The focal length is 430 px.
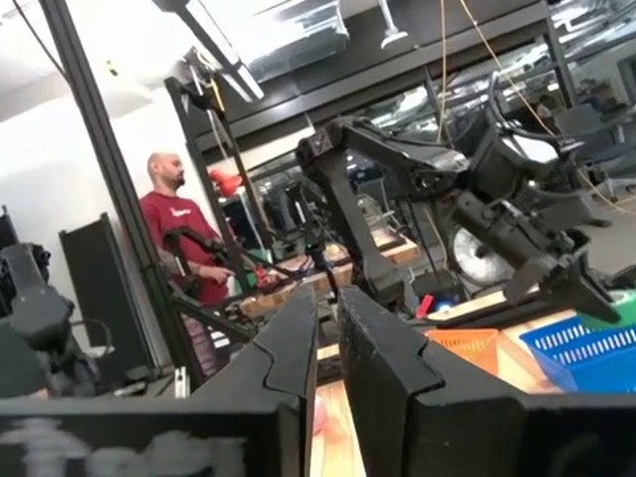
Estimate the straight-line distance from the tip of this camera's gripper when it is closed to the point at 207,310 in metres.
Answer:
0.71

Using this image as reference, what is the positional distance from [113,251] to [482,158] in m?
3.35

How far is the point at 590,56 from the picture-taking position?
423.4cm

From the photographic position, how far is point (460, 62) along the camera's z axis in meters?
4.34

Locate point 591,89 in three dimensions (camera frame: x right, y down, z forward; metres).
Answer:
(2.615, -1.428, 4.255)

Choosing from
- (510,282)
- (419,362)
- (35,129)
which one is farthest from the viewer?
(35,129)

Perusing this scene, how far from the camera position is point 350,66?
4352 mm

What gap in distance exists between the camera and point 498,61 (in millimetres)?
4318

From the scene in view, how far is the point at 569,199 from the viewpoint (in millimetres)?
476

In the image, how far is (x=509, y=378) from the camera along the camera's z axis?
578 millimetres

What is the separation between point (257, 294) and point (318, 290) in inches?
11.69

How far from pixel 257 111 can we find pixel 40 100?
196.7 centimetres

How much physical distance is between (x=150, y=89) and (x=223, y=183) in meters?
1.33

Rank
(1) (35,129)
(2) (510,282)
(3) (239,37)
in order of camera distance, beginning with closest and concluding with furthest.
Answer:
(2) (510,282), (1) (35,129), (3) (239,37)

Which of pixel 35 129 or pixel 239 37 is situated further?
pixel 239 37

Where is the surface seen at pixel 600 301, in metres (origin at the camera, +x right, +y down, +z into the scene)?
(0.301, 0.067, 0.476)

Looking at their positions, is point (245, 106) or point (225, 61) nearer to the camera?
point (225, 61)

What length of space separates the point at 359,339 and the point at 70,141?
12.342 ft

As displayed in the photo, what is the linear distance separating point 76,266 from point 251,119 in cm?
219.8

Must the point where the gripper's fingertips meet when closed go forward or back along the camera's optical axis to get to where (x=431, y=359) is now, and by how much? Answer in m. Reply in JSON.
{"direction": "back", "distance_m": 0.038}

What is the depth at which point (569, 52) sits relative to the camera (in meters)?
4.24

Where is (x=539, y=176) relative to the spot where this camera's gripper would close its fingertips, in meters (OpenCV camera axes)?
(0.239, -0.086, 0.376)

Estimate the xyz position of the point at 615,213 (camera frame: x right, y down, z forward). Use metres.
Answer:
(2.695, -0.223, 4.054)

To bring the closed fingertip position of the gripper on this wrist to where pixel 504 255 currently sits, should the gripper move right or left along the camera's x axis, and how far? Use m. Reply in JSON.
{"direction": "right", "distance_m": 0.210}

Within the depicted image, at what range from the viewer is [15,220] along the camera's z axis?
323.9cm

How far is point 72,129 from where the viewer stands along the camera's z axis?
3219 millimetres

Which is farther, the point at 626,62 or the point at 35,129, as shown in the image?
the point at 626,62
